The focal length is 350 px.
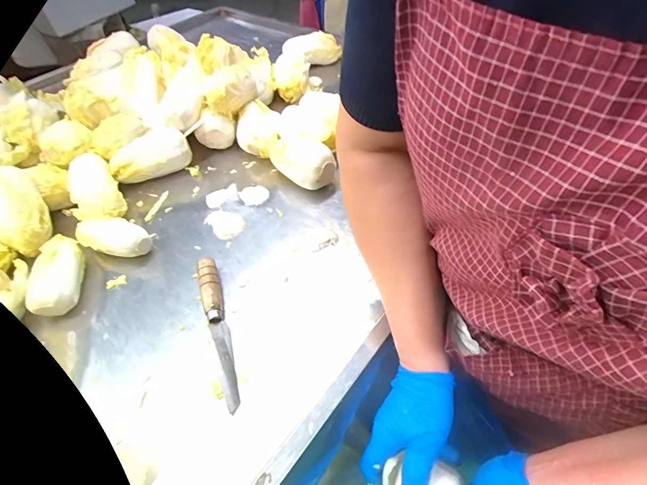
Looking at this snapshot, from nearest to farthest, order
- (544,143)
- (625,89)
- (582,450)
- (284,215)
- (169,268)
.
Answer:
(625,89) < (544,143) < (582,450) < (169,268) < (284,215)

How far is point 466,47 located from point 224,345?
1.283ft

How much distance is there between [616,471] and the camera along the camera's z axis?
24.6cm

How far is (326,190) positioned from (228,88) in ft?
0.782

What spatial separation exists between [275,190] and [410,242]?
0.332m

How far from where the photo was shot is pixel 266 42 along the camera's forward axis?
0.999 meters

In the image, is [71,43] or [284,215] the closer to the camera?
[284,215]

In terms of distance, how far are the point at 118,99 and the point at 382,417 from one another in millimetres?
725

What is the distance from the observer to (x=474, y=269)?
0.257m

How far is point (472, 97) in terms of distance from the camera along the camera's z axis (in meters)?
0.172

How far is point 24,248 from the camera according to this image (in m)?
0.511

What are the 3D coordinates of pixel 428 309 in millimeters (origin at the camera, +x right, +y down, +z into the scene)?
(100, 64, 333)

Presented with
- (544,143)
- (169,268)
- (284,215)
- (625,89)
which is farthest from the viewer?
(284,215)

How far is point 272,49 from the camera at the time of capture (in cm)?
97.3

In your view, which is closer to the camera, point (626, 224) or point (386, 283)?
point (626, 224)

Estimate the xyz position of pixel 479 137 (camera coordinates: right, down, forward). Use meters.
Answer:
(0.081, -0.055, 0.183)

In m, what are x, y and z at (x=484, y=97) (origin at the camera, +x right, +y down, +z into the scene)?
(0.076, -0.069, 0.167)

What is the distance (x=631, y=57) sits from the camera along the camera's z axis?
125 millimetres

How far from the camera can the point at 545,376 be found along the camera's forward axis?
304mm

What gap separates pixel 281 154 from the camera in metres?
0.593

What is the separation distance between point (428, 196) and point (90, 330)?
1.483ft

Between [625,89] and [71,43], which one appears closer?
[625,89]

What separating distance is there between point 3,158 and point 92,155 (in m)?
0.204
